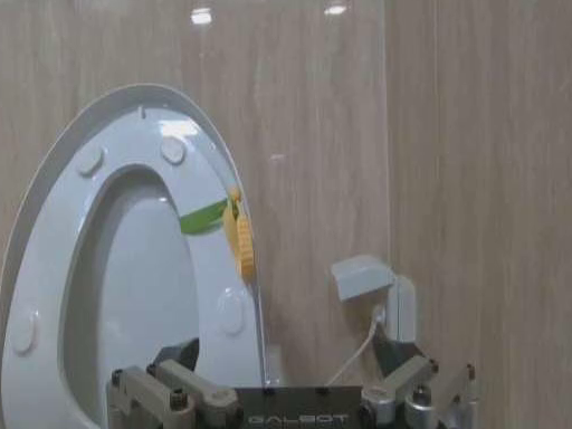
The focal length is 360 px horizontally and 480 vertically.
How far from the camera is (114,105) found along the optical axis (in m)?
0.572

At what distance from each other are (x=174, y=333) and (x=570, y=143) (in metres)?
0.503

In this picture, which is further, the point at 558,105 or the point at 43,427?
the point at 43,427

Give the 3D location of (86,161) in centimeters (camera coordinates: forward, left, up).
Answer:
(52.8, 29.5, 5.9)

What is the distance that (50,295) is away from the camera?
488 millimetres

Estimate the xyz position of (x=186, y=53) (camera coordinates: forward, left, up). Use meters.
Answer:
(0.789, 0.217, 0.261)

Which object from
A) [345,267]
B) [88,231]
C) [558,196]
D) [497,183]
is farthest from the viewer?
[345,267]

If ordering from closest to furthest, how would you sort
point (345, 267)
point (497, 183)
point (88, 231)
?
point (497, 183) < point (88, 231) < point (345, 267)

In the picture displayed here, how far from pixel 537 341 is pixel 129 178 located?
539mm

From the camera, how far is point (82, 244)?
1.681 feet

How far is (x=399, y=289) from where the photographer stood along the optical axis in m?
0.672

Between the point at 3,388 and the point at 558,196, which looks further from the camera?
the point at 3,388

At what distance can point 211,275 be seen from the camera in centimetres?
48.8

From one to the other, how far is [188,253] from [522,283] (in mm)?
429

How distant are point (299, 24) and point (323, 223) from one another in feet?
1.077

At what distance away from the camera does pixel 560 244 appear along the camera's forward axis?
337 millimetres

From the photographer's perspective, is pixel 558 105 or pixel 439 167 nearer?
pixel 558 105

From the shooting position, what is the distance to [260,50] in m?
0.797

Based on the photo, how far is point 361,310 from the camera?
0.815 meters

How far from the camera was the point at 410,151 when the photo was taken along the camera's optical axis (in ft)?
2.253

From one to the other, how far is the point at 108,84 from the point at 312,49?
445 millimetres

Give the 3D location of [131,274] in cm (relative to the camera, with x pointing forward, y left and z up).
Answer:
(54.7, 23.9, -6.9)

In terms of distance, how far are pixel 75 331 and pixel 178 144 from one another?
251mm
